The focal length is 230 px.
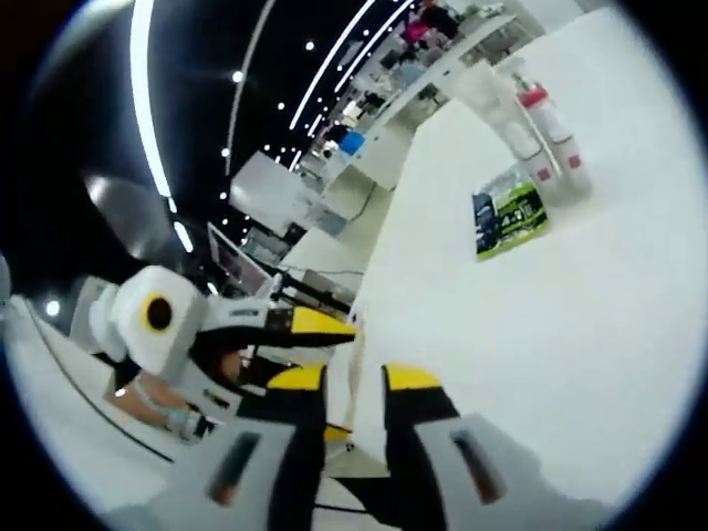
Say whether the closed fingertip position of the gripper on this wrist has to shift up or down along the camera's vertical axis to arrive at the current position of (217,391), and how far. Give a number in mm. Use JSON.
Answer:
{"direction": "down", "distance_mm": 31}

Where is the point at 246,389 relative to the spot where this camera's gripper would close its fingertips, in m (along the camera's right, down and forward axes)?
(-0.087, 0.032, 0.002)

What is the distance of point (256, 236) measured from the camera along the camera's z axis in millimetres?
4948

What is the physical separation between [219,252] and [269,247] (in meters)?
4.733

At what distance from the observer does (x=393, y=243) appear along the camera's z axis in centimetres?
55.0

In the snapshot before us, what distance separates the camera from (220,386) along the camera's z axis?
121 millimetres

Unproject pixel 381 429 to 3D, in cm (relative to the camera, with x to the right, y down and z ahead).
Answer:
(3.5, 23.5, 26.5)

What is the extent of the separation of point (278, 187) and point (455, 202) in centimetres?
449.2

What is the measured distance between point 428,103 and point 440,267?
153.36 inches

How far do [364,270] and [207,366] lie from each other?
2.128 meters

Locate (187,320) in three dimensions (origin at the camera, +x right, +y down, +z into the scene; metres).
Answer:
(-0.117, 0.040, 0.127)

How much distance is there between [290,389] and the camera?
78 millimetres

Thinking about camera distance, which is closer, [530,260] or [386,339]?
[530,260]

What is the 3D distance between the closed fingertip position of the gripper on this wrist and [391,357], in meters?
0.240

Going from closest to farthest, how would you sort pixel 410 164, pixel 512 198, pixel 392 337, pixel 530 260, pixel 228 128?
pixel 530 260
pixel 512 198
pixel 392 337
pixel 410 164
pixel 228 128

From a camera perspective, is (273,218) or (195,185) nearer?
(195,185)

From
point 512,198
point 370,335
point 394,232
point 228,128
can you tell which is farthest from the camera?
point 228,128

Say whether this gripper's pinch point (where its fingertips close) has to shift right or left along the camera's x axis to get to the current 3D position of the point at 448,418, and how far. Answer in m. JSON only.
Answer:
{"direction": "right", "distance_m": 0.022}

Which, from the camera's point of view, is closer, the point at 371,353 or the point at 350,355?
the point at 371,353

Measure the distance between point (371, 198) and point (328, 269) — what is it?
6.907 feet

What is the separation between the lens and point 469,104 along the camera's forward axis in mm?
189

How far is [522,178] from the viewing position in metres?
0.265

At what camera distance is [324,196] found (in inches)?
140.97

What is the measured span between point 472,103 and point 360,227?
3245 mm

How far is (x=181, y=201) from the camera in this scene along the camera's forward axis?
2996 millimetres

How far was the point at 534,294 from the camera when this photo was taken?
190 millimetres

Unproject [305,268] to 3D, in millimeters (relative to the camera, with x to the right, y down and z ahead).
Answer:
(-432, 42, 1975)
